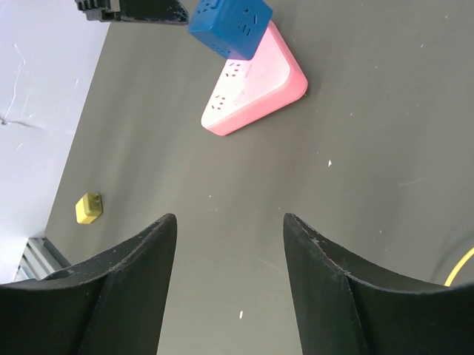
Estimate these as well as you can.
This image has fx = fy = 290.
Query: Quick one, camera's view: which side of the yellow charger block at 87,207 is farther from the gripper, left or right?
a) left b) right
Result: a
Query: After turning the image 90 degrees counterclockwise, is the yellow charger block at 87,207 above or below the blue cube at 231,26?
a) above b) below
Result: b
